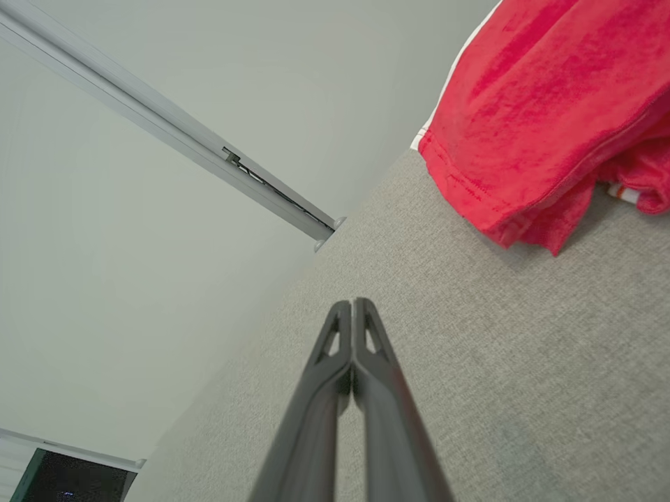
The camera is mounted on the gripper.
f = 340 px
Of pixel (x=561, y=383) and pixel (x=474, y=293), the lower depth value goes to pixel (x=561, y=383).
Measured from the camera, the closer of pixel (x=634, y=256) and pixel (x=396, y=284) is pixel (x=634, y=256).
From pixel (x=634, y=256) to pixel (x=533, y=173) it is 6 cm.
The camera is separated from pixel (x=657, y=293) by 13 cm.
By my estimate, pixel (x=533, y=173) is 16 cm from the camera.
Pixel (x=487, y=282) has a depth from the camera of 20 cm.
Pixel (x=487, y=282) and pixel (x=396, y=284) sit about 9 cm from each other.
